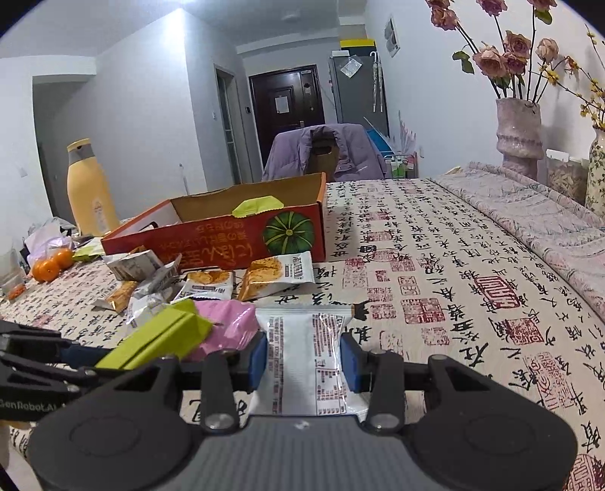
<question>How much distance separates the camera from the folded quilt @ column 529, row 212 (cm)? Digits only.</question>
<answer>37.6</answer>
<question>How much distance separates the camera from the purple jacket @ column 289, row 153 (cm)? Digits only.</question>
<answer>125.1</answer>
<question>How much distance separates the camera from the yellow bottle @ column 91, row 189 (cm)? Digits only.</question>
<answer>60.8</answer>
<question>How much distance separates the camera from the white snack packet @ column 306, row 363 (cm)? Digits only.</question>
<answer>13.4</answer>
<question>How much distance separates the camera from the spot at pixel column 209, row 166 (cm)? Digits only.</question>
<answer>287.7</answer>
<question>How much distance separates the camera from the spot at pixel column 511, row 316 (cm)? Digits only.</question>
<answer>19.0</answer>
